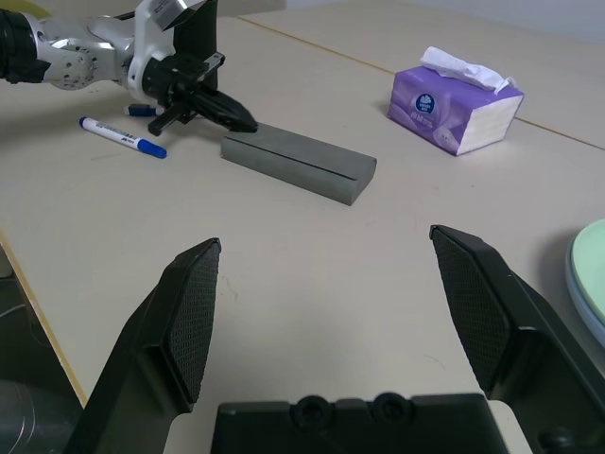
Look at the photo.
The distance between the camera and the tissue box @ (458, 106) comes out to 405mm.
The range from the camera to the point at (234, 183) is 372mm.
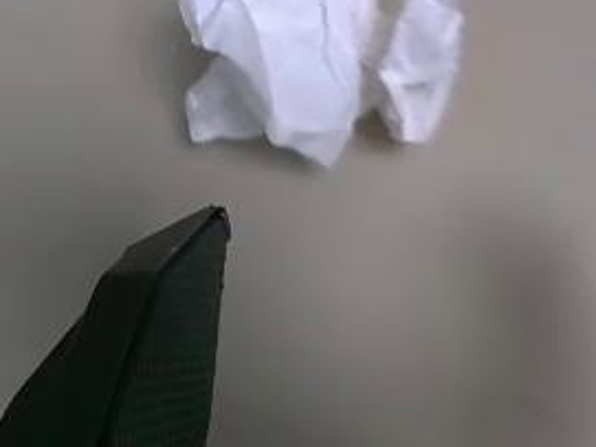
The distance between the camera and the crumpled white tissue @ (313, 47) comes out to 167mm.
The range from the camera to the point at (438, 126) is 190mm.
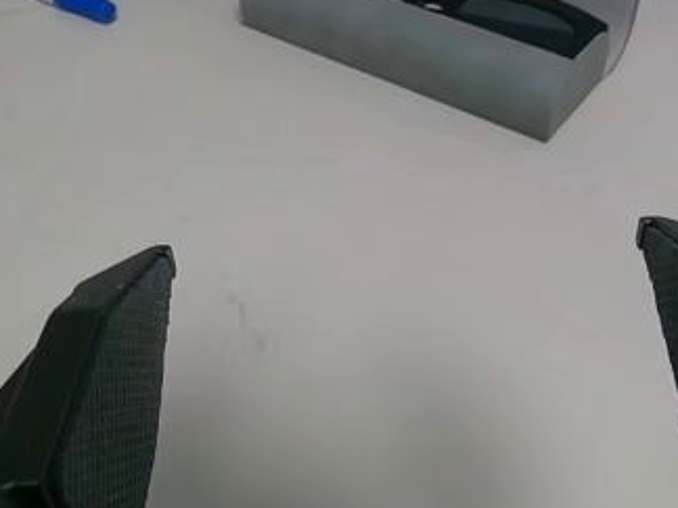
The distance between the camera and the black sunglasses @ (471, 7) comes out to 345mm.
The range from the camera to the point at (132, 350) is 109mm.
